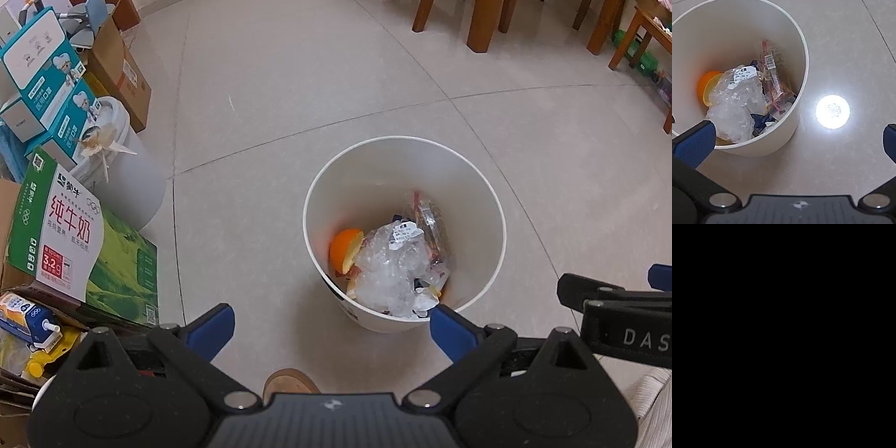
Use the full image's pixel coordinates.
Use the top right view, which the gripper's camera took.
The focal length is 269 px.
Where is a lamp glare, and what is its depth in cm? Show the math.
Location: (832, 111)
Endpoints: (816, 108), (849, 115)
Size in pixels = sqrt((849 - 816)^2 + (115 - 108)^2) = 34 px
Real size: about 7.5 cm
Depth = focal length * real size / size in pixels = 269 * 7.5 / 34 = 59.3 cm
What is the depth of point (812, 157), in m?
0.53
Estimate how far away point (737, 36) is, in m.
0.48
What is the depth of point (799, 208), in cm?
5.7
